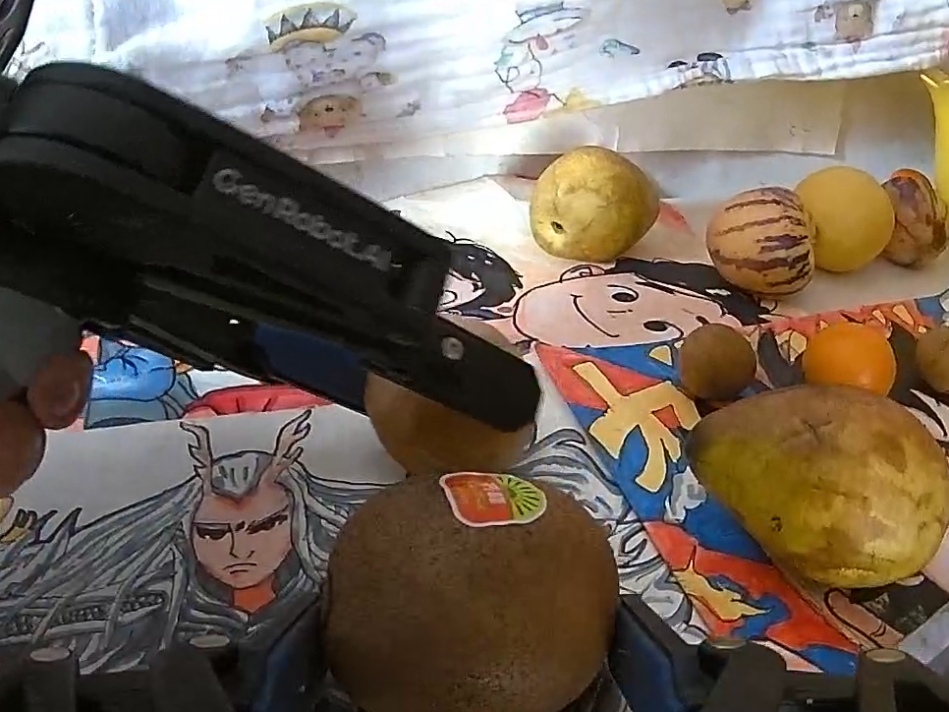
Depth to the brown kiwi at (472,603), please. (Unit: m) 0.118 m
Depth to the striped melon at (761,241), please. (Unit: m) 0.292 m
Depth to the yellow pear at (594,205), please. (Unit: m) 0.314 m
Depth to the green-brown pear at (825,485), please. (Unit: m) 0.162 m
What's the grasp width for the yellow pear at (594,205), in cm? 5.5 cm
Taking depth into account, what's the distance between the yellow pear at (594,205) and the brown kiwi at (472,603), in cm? 24.1 cm
